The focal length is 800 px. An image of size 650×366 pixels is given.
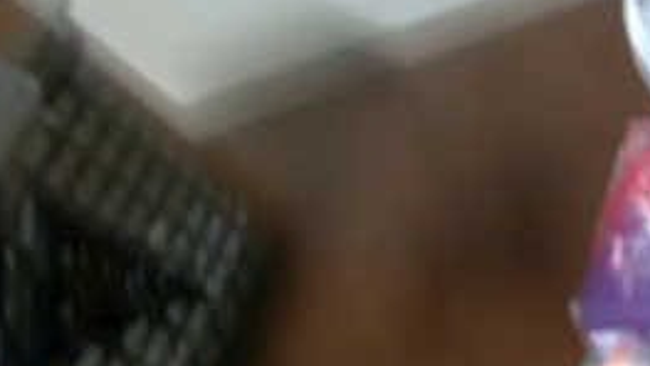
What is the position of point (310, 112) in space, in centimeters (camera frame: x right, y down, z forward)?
(-1.3, -7.5, 85.8)

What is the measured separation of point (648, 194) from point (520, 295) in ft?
0.430

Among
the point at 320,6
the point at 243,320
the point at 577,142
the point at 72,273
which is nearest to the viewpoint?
the point at 72,273

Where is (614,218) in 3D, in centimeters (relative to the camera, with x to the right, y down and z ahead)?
(14.8, 1.8, 39.7)

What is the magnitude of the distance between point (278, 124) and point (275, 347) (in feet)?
1.030

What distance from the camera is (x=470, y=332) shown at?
0.508 metres

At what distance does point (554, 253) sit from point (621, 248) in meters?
0.109

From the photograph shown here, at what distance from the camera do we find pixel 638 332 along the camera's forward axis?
36.5cm

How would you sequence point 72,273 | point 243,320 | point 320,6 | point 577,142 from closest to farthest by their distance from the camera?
point 72,273, point 577,142, point 243,320, point 320,6

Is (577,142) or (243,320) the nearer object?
(577,142)

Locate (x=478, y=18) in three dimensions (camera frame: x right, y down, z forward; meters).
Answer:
(0.141, -0.151, 0.722)

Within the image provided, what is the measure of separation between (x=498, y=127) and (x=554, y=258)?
0.149 metres

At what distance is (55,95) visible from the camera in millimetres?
590

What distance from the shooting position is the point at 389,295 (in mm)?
590

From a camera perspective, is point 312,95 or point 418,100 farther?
point 312,95

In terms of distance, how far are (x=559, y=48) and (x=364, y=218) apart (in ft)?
0.686

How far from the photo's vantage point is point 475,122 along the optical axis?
63.5 centimetres

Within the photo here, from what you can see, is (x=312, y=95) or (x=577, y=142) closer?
(x=577, y=142)

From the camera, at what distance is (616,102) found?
0.528 meters

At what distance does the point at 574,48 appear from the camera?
1.954 ft

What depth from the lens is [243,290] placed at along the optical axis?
0.694 metres

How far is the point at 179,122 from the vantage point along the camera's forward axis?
3.743ft

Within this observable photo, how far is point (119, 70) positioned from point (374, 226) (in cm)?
60.4
